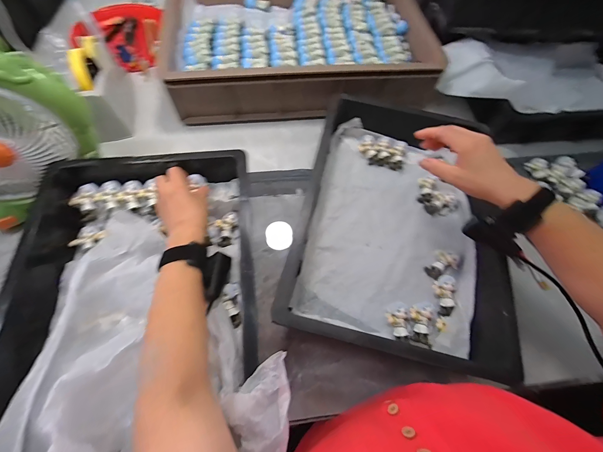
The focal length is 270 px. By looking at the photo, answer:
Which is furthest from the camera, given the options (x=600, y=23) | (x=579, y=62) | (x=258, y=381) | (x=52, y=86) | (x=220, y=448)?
(x=579, y=62)

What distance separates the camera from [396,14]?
24.62 inches

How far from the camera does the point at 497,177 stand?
1.045 feet

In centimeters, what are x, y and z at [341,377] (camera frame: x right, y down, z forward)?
(5.8, 21.6, 37.9)

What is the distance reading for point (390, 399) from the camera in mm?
291

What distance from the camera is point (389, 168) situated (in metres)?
0.54

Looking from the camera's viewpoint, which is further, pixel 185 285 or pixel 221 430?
pixel 185 285

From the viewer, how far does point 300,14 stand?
63.9 centimetres

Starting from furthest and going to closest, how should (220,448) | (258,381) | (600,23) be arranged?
1. (600,23)
2. (258,381)
3. (220,448)

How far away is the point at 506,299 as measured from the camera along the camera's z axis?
0.34 meters

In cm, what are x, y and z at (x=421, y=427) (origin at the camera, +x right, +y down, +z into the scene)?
(10.8, 18.3, 24.0)

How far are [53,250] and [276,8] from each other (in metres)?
0.72

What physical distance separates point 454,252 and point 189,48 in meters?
0.66

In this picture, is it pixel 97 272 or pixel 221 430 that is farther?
pixel 97 272

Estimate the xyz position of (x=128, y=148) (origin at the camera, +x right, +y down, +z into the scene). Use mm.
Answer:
(-330, -148, 506)

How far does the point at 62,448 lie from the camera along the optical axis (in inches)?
9.93

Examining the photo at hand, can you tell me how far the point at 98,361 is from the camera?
310mm

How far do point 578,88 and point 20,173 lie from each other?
1078mm

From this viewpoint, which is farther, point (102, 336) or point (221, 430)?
point (102, 336)

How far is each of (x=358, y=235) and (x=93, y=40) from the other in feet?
2.14

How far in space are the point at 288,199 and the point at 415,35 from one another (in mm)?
474

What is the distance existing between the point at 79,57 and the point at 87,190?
25.1 centimetres

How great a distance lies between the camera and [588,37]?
1.678 feet
